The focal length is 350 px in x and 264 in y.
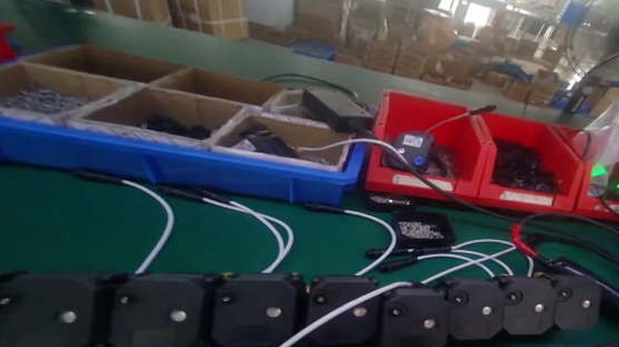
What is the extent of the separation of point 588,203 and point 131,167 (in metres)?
0.596

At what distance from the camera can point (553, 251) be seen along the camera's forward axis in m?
0.403

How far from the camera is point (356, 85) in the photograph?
4.478ft

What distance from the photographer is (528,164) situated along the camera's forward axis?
0.531 metres

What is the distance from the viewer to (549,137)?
21.28 inches

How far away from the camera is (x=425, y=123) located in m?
0.589

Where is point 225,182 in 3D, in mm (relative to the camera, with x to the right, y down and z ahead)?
(-91, 17, 479)

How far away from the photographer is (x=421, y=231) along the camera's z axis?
426 millimetres

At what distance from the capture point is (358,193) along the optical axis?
47.9 cm

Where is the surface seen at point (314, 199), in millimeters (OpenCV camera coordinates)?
(5, 41, 456)

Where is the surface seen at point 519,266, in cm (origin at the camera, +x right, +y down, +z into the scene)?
(24.8, 14.6, 37.2)

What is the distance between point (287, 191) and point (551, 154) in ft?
1.382

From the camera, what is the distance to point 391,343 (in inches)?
9.19

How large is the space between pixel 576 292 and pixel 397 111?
17.97 inches

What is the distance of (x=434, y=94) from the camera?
98.7 cm
